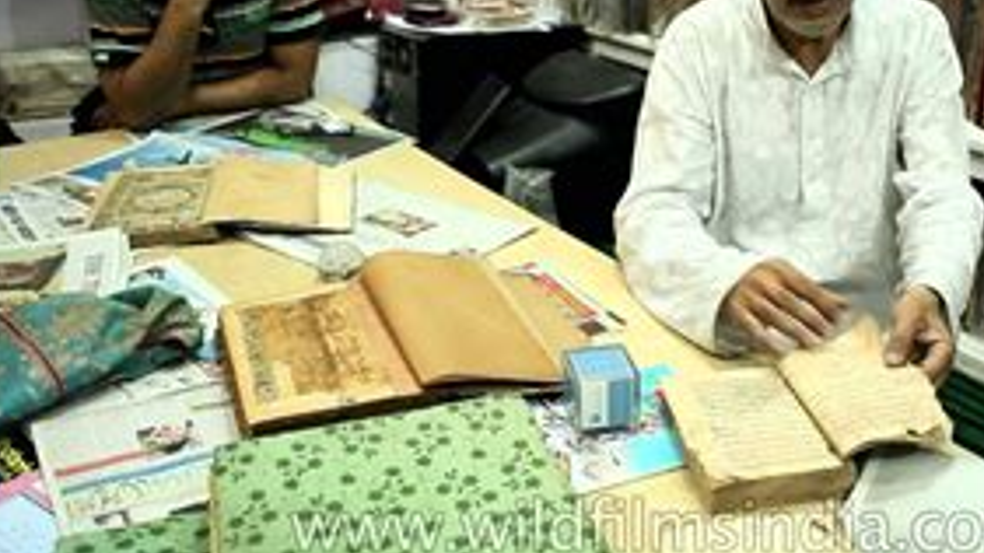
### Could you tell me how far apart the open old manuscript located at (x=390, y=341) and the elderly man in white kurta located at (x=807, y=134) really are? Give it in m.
About 0.670 m.

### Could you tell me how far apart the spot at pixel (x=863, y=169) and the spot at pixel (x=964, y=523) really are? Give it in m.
About 0.750 m.

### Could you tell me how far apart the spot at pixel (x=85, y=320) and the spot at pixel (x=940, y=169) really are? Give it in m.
About 1.020 m.

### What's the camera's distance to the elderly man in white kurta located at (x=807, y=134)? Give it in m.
1.802 m, roughly.

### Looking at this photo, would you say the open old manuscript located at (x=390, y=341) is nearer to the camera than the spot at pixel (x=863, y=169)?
Yes.

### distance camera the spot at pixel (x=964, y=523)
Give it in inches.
Approximately 45.3 in.

